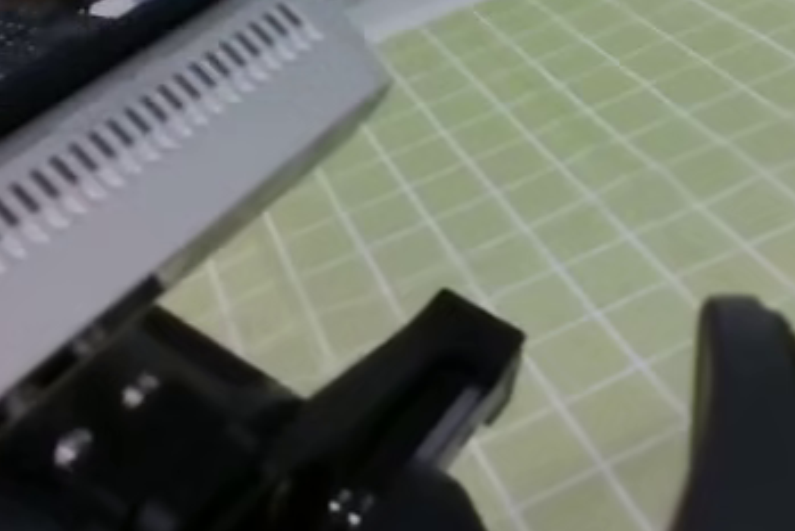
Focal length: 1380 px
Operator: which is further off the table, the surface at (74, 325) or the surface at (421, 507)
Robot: the surface at (74, 325)
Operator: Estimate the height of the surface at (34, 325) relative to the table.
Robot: 272 mm
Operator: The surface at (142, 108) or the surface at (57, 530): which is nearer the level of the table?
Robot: the surface at (57, 530)
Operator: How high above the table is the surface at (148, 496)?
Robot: 231 mm
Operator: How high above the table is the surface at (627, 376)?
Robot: 0 mm
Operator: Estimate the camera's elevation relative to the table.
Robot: 358 mm
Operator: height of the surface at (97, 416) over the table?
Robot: 239 mm
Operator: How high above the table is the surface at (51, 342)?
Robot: 269 mm
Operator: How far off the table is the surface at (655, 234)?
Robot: 0 mm
